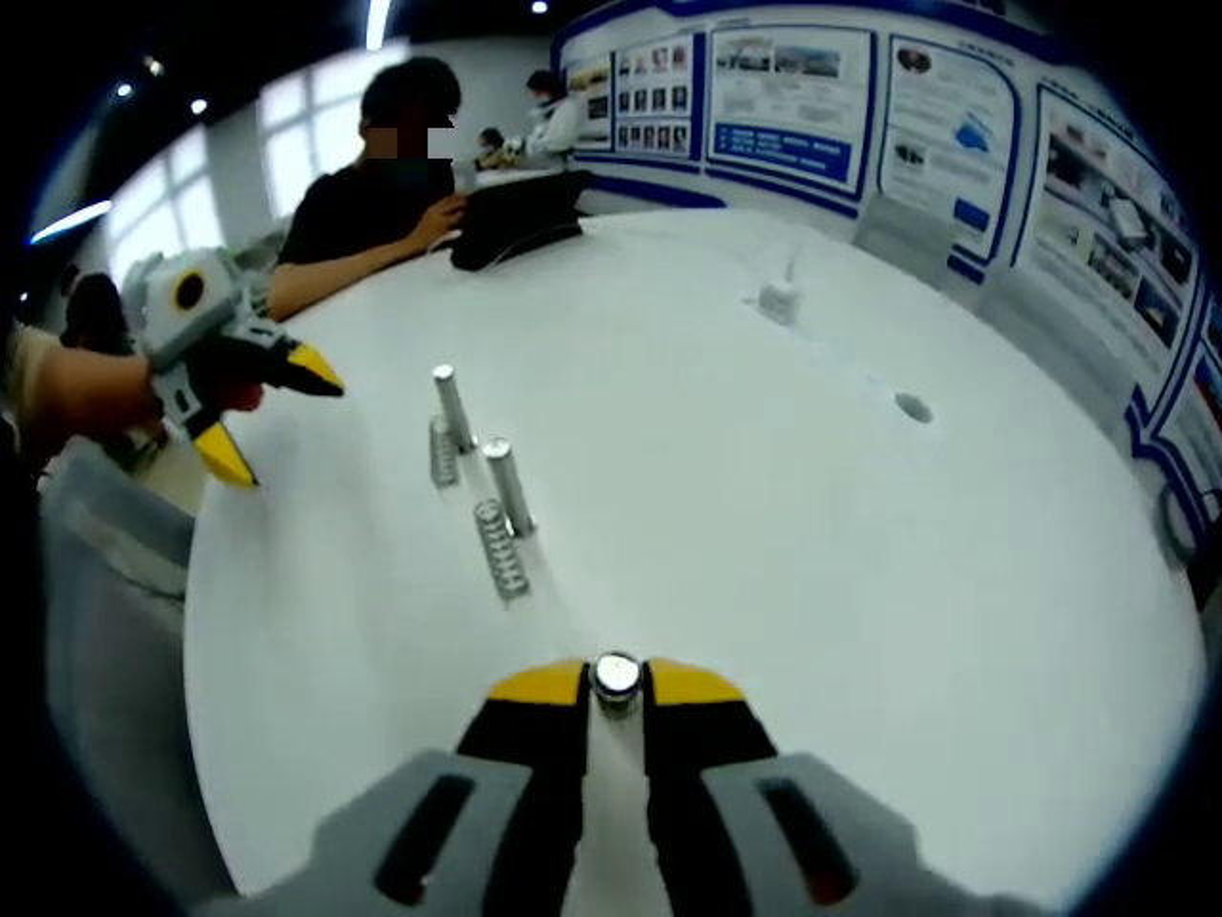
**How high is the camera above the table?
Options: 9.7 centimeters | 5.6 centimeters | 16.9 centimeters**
16.9 centimeters

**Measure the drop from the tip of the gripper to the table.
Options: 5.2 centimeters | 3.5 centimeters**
3.5 centimeters

